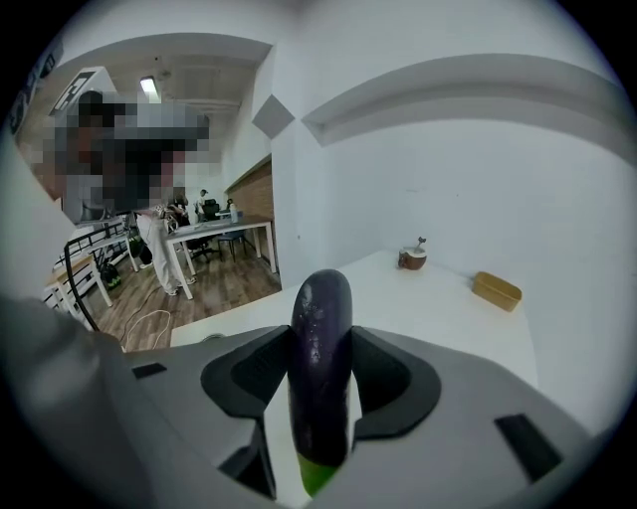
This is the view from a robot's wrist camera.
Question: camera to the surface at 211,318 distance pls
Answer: Around 11.1 inches.

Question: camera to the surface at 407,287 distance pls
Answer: Around 16.0 inches.

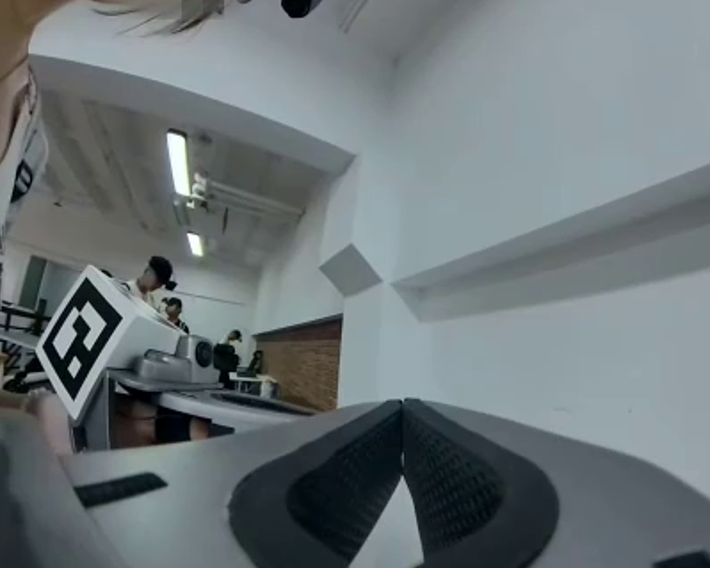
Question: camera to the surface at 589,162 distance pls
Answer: Around 16.7 inches.

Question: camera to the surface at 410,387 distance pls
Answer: Around 41.5 inches.

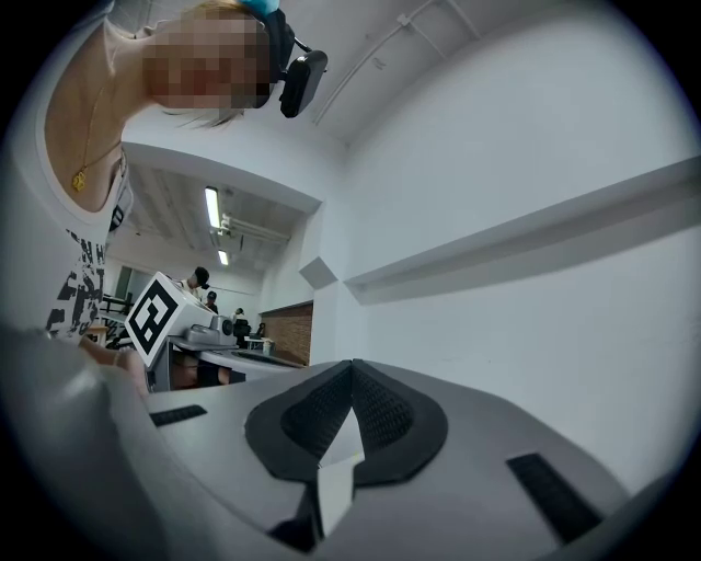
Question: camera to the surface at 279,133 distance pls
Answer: Around 46.4 inches.

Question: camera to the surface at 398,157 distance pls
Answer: Around 35.5 inches.

